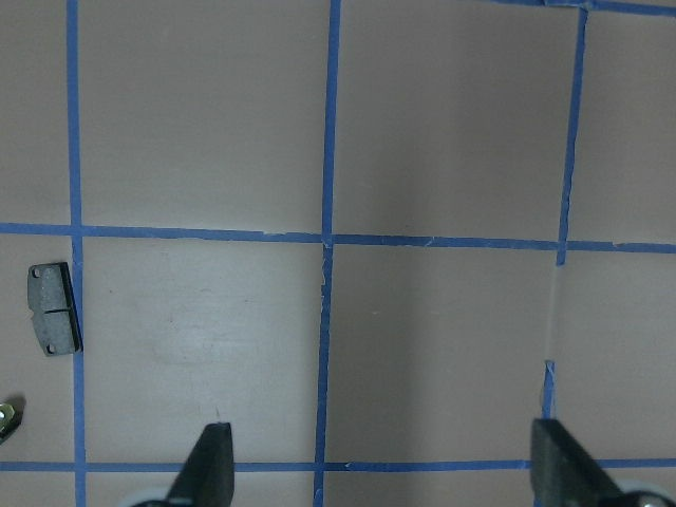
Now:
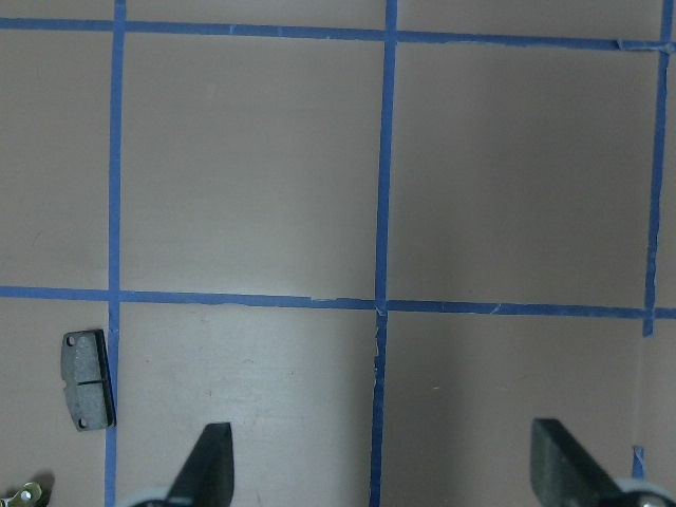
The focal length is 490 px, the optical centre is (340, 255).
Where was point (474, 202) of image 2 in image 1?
[412, 145]
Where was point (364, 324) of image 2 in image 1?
[313, 256]
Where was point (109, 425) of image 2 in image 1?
[76, 350]
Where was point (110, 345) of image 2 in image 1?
[74, 277]
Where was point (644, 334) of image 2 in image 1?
[558, 264]
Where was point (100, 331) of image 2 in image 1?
[65, 263]
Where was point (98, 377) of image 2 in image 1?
[64, 306]
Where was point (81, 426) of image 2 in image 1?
[50, 351]
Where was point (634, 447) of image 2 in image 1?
[546, 361]
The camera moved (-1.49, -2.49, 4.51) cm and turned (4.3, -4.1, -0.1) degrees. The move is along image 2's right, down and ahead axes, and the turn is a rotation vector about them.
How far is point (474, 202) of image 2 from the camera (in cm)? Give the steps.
In image 1: (412, 145)
Lens distortion: small
With the camera's turn undone = (412, 145) rotated by (-4.3, 4.1, 0.1) degrees = (447, 182)
Parallax in x = 447 - 474 = -27 px
Pixels from centre = 447 - 340 = 107 px
Depth = (focal length × move right - pixels from centre × move ahead) / parallax = (490 × (-1.49) - 107 × 4.51) / (-27) = (-730.1 - 482.57) / (-27) = -1212.67 / (-27) = 44.9 cm
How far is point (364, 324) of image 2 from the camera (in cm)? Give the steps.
In image 1: (313, 256)
Lens distortion: small
With the camera's turn undone = (313, 256) rotated by (-4.3, 4.1, 0.1) degrees = (348, 293)
Parallax in y = 293 - 324 = -31 px
Pixels from centre = 293 - 255 = 38 px
Depth = (focal length × move down - pixels from centre × move ahead) / parallax = (490 × (-2.49) - 38 × 4.51) / (-31) = (-1220.1 - 171.38) / (-31) = -1391.48 / (-31) = 44.9 cm
